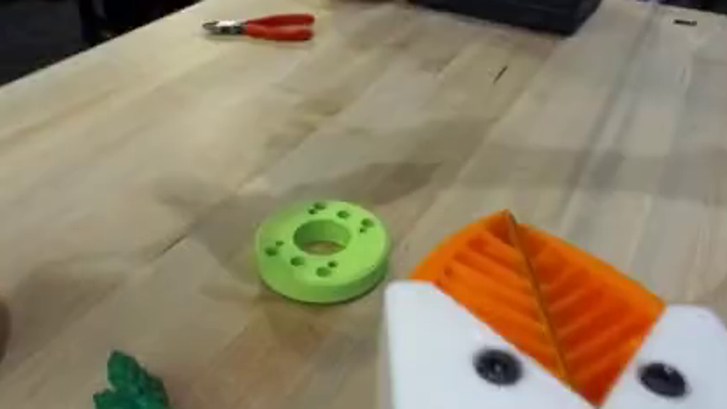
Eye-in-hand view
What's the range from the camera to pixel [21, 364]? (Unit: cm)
35.6
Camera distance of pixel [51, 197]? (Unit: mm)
487
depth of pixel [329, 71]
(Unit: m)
0.685
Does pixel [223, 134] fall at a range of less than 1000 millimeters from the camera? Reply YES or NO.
YES.
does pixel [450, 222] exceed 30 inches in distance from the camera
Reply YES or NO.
NO.
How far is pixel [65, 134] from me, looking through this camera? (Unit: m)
0.563
